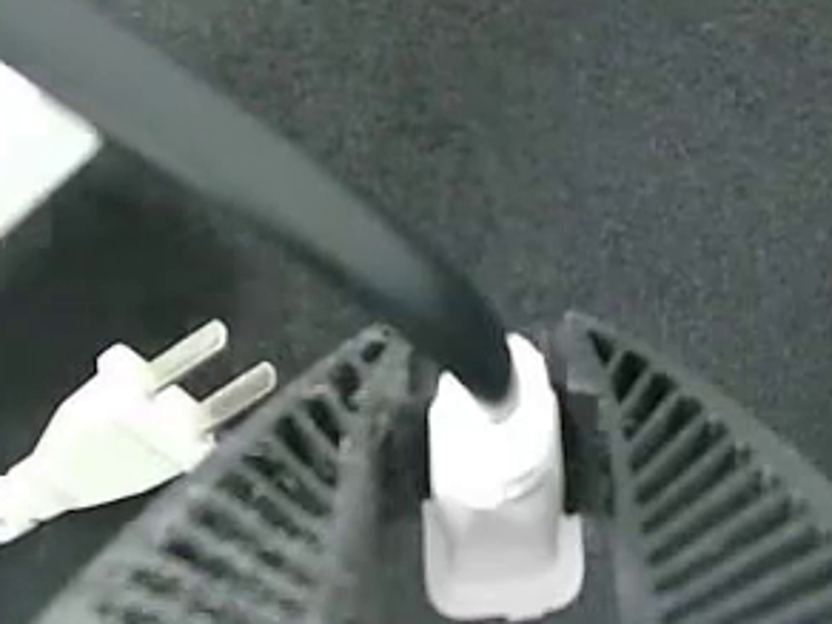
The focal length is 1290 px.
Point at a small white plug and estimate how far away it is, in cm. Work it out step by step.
Position in the image: (126, 431)
Endpoints: (28, 531), (227, 332)
Span in the image = sqrt((227 - 28)^2 + (531 - 332)^2) = 281 px
Physical span ≈ 4.4 cm
Distance from the camera = focal length * physical span / span in the image = 1290 * 4.4 / 281 = 20.2 cm
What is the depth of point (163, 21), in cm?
23.9
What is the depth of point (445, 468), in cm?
11.7
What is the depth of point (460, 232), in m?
0.218
